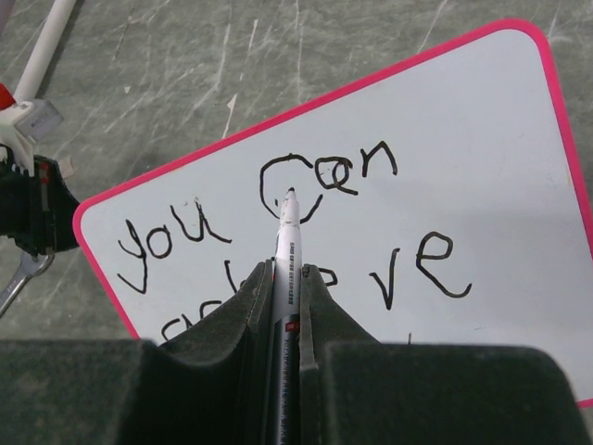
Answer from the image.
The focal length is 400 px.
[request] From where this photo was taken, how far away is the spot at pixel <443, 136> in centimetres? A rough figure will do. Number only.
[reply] 25
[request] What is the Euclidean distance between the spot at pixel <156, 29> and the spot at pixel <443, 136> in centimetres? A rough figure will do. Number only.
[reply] 50
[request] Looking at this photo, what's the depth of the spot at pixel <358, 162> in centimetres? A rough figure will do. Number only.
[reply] 26
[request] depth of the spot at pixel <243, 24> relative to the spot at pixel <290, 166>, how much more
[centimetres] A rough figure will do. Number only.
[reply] 26
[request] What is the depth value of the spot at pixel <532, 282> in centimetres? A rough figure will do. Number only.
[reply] 27
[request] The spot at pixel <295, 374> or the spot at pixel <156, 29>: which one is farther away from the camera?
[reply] spot at pixel <156, 29>
